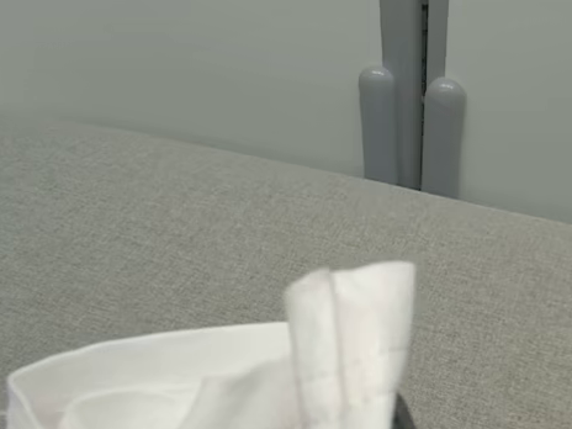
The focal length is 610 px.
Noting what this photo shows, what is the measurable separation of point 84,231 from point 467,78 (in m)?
0.405

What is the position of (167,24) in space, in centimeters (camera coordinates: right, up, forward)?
(-12.5, 19.9, 72.8)

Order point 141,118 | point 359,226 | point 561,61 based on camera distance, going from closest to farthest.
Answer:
1. point 359,226
2. point 561,61
3. point 141,118

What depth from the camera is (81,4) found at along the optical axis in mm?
770

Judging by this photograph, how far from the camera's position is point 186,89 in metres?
0.773

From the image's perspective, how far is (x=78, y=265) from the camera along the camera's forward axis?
309 mm

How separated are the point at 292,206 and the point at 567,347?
158 millimetres

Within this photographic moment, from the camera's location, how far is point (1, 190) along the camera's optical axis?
37.6cm

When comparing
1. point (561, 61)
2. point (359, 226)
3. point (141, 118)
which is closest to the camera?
point (359, 226)

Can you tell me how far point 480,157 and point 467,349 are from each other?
0.439 metres

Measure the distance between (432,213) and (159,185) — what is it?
0.153 metres

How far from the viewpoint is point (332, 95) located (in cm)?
67.5

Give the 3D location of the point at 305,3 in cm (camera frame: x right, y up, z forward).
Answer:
(2.1, 19.5, 63.1)

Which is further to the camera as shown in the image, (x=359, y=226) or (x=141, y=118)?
(x=141, y=118)

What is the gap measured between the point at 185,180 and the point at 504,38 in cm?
34.2

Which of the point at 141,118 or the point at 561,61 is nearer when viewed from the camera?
the point at 561,61

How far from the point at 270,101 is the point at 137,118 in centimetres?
21.3

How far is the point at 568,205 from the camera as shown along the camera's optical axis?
0.613 metres

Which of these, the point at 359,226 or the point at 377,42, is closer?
the point at 359,226

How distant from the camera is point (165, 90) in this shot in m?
0.790

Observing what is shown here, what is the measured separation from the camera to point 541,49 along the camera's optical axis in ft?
1.789

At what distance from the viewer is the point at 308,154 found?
73.3 cm

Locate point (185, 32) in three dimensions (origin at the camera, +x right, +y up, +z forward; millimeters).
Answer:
(-104, 189, 721)
